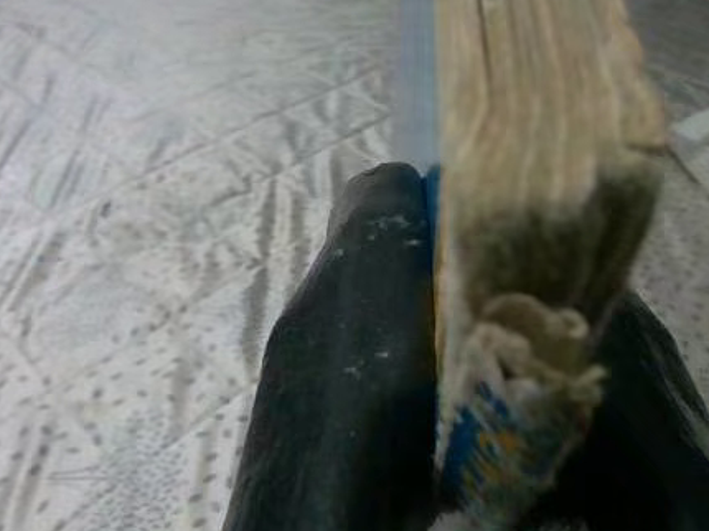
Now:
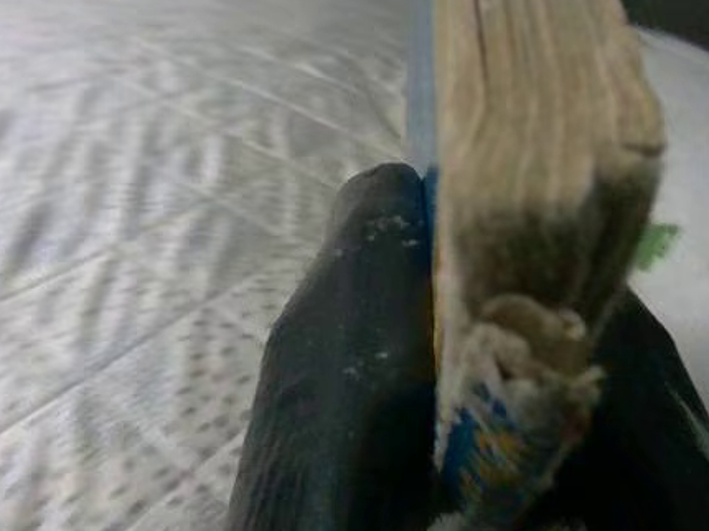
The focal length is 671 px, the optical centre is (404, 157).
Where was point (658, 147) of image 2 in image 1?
on the gripper
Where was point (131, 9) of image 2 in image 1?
[379, 34]
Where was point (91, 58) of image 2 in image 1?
[373, 96]
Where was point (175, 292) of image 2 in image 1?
hidden
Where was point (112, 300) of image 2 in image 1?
hidden
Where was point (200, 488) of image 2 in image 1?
out of view
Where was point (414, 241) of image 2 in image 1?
on the gripper
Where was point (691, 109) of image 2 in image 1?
out of view
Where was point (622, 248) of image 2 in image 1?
on the gripper
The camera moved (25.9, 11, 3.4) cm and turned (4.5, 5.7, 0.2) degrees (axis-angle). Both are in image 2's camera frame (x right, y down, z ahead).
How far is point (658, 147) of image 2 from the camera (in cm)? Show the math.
Same point in image 1: it moves with the camera, so can't triangulate
Depth by eye ≈ 6.1 cm
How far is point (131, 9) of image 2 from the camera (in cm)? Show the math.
Same point in image 1: (379, 34)
Lens distortion: small
Without the rotation = (379, 34) rotated by (-4.5, -5.7, -0.2) degrees = (312, 87)
Shift in x = 312 - 131 = 181 px
Pixels from centre = 312 - 404 = -92 px
Depth = (focal length × move right - pixels from centre × move ahead) / shift = (671 × 25.9 - (-92) × 3.4) / 181 = (17378.9 - (-312.8)) / 181 = 17691.7 / 181 = 97.7 cm
